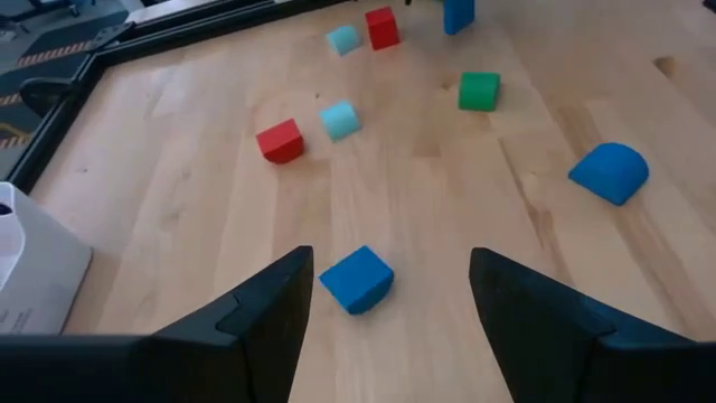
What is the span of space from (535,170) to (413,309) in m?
0.137

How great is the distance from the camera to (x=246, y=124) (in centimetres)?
37.8

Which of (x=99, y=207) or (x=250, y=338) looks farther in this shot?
(x=99, y=207)

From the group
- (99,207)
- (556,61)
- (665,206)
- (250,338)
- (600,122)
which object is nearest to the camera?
(250,338)

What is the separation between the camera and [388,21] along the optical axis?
37.9cm

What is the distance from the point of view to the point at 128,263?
0.306m

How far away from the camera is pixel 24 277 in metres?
0.257

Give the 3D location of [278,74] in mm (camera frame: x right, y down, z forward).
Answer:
(-96, -151, 419)

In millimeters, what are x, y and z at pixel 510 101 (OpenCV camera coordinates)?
(130, -90, 312)

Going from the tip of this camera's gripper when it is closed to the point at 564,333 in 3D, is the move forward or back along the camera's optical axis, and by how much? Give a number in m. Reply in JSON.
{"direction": "back", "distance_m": 0.044}

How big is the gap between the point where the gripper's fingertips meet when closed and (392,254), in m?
0.146

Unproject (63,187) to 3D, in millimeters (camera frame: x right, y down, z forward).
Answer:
(-324, -19, 391)

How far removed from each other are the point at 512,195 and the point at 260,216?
0.198m

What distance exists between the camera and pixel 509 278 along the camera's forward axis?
0.084 m

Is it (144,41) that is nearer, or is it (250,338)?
(250,338)

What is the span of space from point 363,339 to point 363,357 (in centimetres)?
1.1

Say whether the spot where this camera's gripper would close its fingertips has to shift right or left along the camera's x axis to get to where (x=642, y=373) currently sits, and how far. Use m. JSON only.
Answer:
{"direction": "right", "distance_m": 0.029}

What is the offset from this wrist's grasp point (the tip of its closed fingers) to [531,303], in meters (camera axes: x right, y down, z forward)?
(0.026, 0.002, -0.034)

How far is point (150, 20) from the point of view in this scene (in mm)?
561

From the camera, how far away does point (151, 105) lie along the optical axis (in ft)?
1.459

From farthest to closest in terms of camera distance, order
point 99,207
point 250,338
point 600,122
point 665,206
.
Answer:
1. point 99,207
2. point 600,122
3. point 665,206
4. point 250,338

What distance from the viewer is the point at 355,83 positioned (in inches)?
14.82

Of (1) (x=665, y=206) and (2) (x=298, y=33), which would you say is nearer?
(1) (x=665, y=206)

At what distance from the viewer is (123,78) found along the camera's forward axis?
50.4cm

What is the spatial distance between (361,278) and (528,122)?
18.9 cm

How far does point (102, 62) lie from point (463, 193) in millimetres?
564

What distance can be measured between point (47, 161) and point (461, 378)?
19.84 inches
